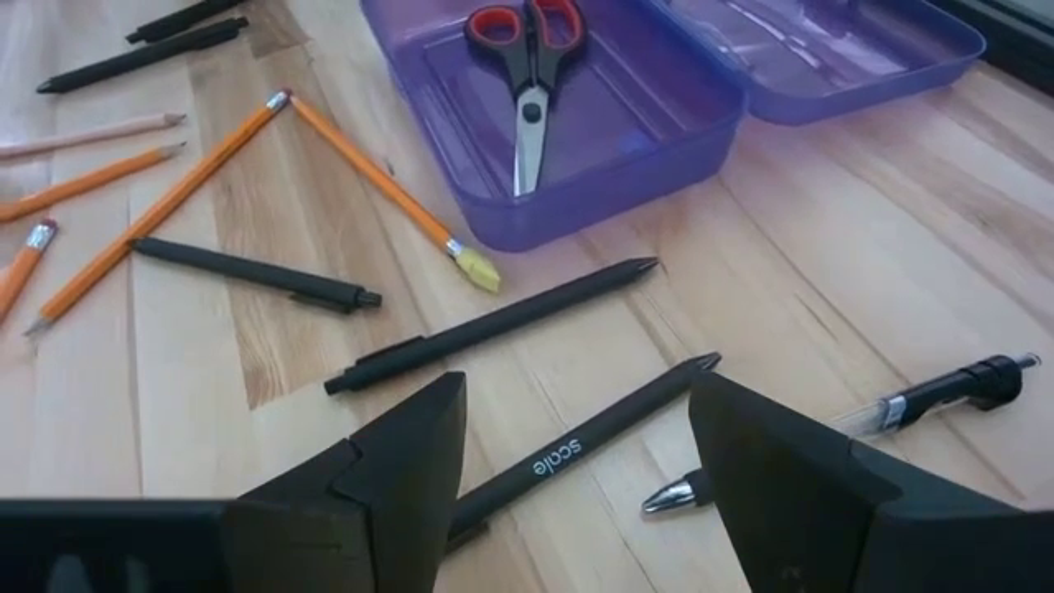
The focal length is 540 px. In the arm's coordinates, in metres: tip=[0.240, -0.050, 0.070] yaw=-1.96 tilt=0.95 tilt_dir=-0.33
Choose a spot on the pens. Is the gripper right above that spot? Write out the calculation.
Pens: at (567, 445)
Going straight down, the gripper lands at: (586, 499)
Error right in the image ≈ -0.006 m
Error up in the image ≈ 0.017 m
Image right, in the arm's axes = (cos(yaw), sin(yaw)) = (cos(-1.96), sin(-1.96)) = (-0.379, -0.925)
Image up, in the arm's axes = (-sin(yaw), cos(yaw)) = (0.925, -0.379)
Move = error right × image right + error up × image up = -0.006 × (-0.379, -0.925) + 0.017 × (0.925, -0.379) = (0.018, -0.001) m
New position = tip + move = (0.240, -0.050) + (0.018, -0.001) = (0.258, -0.051) m
Length of the move = √(0.018² + (-0.001)²) = 0.018 m
Lined up (within 0.02 m)? 0.018 < 0.02, so yes
